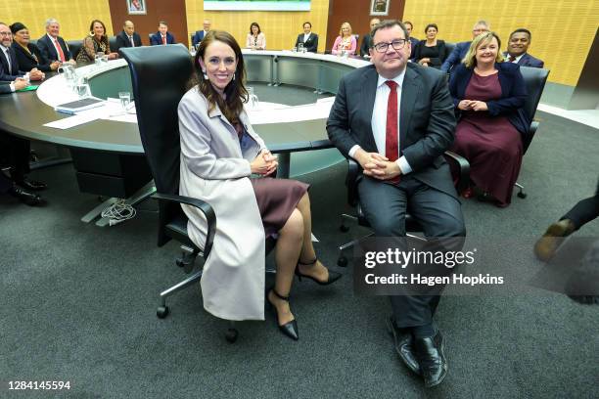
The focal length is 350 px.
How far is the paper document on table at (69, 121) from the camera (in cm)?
199.8
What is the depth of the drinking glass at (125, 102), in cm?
228.1
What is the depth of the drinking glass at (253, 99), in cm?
256.6
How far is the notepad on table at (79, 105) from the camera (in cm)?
223.8
